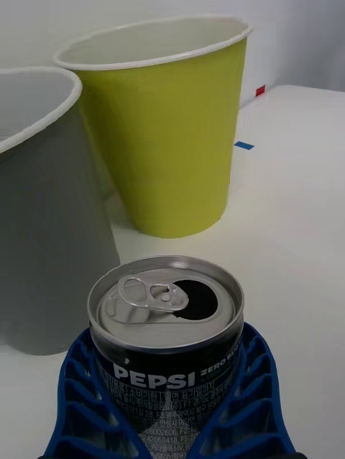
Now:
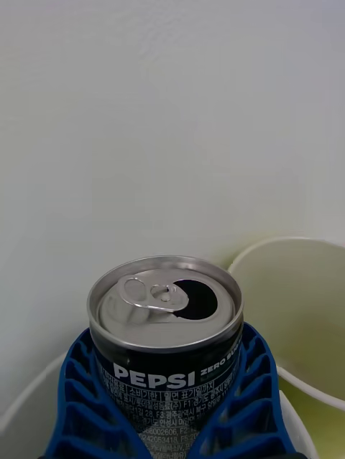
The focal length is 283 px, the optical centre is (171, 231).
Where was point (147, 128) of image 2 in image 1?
out of view
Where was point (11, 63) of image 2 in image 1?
out of view
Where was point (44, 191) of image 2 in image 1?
out of view
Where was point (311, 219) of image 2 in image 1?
[169, 15]
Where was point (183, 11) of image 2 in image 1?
out of view
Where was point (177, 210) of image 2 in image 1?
out of view
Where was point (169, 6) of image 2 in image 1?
out of view
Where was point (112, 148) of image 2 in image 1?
out of view
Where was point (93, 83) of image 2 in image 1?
out of view
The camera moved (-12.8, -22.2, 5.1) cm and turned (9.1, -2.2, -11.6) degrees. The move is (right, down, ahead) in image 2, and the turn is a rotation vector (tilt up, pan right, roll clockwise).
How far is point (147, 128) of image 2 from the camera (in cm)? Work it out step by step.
In image 1: out of view, so can't triangulate
Estimated depth ≈ 21.1 cm
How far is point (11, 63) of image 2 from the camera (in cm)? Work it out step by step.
In image 1: out of view, so can't triangulate
Estimated depth ≈ 15.3 cm
